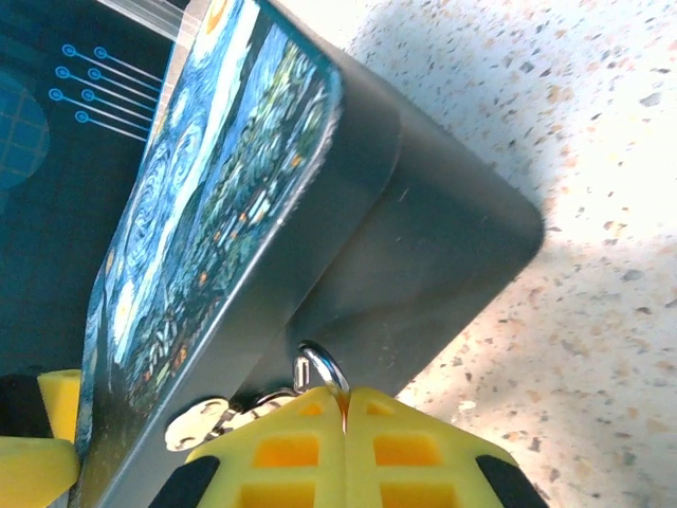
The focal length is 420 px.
| nearer item, the spot at pixel column 529, row 51 vs the spot at pixel column 584, row 291 | The spot at pixel column 584, row 291 |
| deeper of the spot at pixel column 133, row 344 and the spot at pixel column 557, row 380 | The spot at pixel column 133, row 344 |
| the spot at pixel column 44, row 463 depth (from camera) | 137 mm |
| distance from camera to the spot at pixel column 249, row 398 | 106 mm |
| camera range to the spot at pixel column 177, row 54 | 641 mm |
| the spot at pixel column 557, row 380 / the spot at pixel column 529, row 51 distance | 99 mm |
| distance between the spot at pixel column 44, row 463 and the spot at pixel column 177, row 54 | 654 mm |
